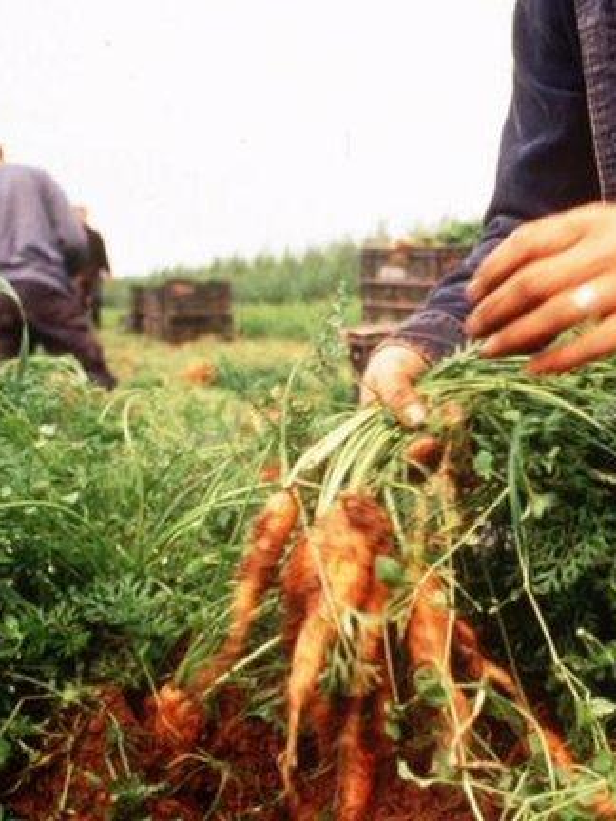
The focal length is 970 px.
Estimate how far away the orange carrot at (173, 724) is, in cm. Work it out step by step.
Edges: (172, 683), (172, 765)
Real size ~ 10.7 cm
Size in pixels = 765 - 683 = 82 px
Depth = focal length * real size / size in pixels = 970 * 10.7 / 82 = 126.6 cm
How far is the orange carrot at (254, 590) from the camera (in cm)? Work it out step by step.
Edges: (284, 490), (209, 688)
Real size ~ 28.1 cm
Size in pixels = sqrt((284 - 209)**2 + (688 - 490)**2) = 212 px
Depth = focal length * real size / size in pixels = 970 * 28.1 / 212 = 128.6 cm
